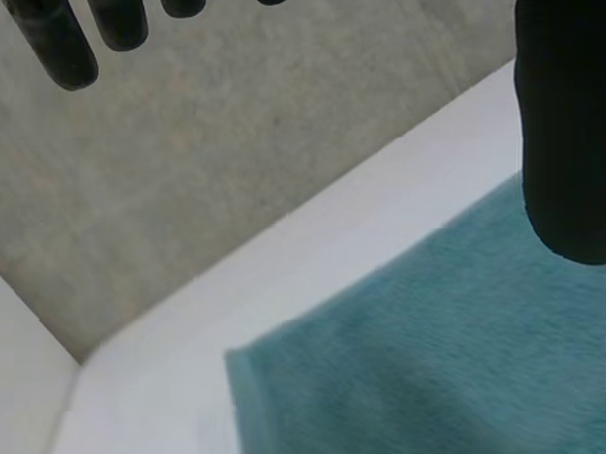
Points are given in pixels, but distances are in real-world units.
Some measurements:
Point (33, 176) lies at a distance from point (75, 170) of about 4.5cm.
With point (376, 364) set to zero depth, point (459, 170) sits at 16.8cm.
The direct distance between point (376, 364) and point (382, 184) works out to 27.7cm.
